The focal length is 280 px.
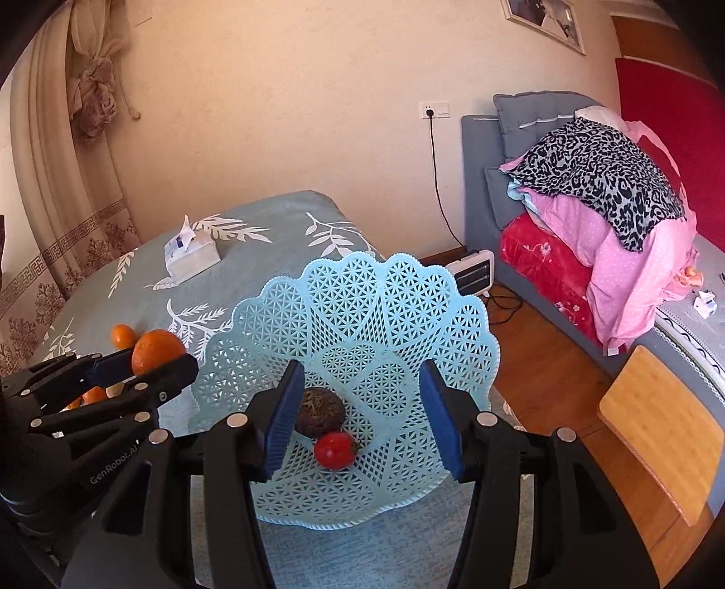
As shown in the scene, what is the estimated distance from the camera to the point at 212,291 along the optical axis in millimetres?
368

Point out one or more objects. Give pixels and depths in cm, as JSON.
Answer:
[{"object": "dark brown round fruit", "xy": [320, 411], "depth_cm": 17.5}, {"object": "small red tomato", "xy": [334, 450], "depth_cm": 15.0}]

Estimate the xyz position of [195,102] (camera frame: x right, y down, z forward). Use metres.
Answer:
(-0.690, -0.823, 0.806)

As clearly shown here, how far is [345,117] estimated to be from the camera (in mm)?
1067

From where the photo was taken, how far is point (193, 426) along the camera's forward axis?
0.492 ft

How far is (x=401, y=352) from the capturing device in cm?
22.2

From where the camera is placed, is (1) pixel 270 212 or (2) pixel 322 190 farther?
(2) pixel 322 190

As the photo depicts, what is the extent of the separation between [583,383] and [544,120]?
1348 millimetres

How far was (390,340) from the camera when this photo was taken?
0.233 metres

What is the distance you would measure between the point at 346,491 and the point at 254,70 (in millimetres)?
1344

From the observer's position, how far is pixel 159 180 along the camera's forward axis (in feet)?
3.019

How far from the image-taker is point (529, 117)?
102.3 centimetres

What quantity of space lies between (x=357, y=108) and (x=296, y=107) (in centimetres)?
27.6

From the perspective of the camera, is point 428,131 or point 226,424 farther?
point 428,131

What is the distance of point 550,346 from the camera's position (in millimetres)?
1027

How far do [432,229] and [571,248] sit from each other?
31.37 inches

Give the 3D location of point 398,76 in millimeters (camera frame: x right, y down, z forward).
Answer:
(190, -1054, 1012)

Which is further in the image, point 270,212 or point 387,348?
point 270,212
